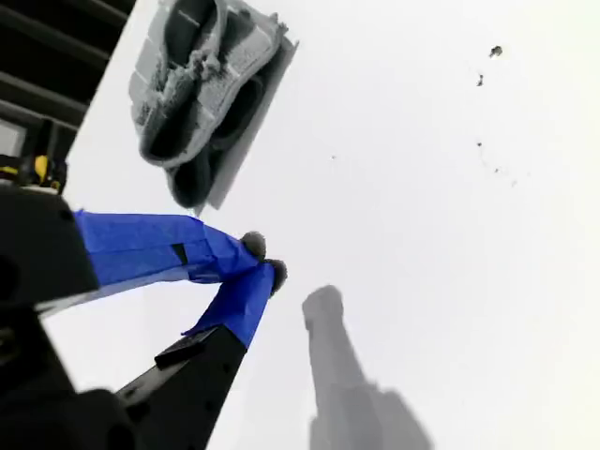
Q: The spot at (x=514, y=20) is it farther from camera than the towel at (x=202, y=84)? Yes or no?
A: no
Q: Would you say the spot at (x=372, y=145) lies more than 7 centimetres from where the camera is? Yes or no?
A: yes
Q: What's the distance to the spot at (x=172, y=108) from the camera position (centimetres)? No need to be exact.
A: Somewhere near 22 centimetres.
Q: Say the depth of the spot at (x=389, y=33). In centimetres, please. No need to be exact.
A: Depth: 16 centimetres.
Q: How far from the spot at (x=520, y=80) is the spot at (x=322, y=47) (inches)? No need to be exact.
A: Looks like 4 inches.
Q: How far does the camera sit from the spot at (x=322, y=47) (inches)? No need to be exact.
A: Somewhere near 8 inches.
